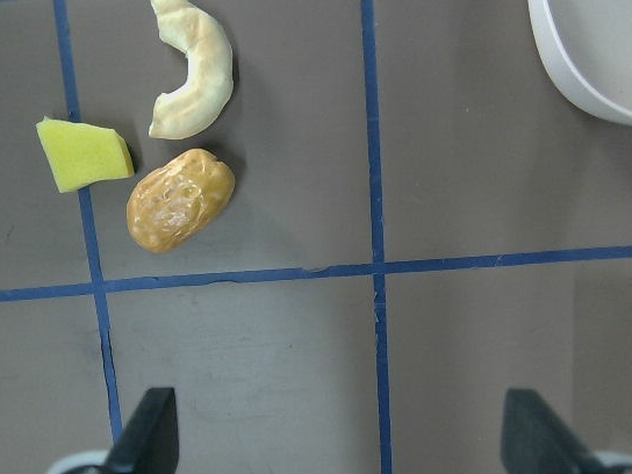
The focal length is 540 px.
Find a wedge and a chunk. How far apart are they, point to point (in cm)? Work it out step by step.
Wedge: pixel (86, 153), depth ≈ 41.4 cm
Chunk: pixel (179, 200), depth ≈ 39.8 cm
Offset across the image ≈ 8.4 cm
Depth offset = 41.4 - 39.8 = 1.6 cm
Total distance = √(offset across the image² + depth offset²) = √(8.4² + 1.6²) = 8.6 cm
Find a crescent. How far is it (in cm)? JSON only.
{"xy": [193, 72], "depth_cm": 40.3}
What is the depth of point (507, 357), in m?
0.456
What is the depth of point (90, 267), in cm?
45.6
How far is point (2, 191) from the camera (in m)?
0.449
